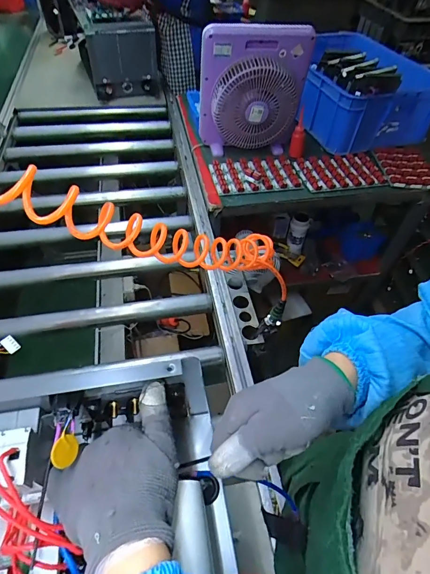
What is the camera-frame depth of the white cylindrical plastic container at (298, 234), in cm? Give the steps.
Opposite edges: (305, 213), (291, 254)
Physical size across the line of sight ≈ 17.6 cm
Size in the image = √((305 - 291)² + (254 - 213)²) = 43 px
Focal length ≈ 350 px
Distance = focal length · physical size / size in the image = 350 · 17.6 / 43 = 143.3 cm
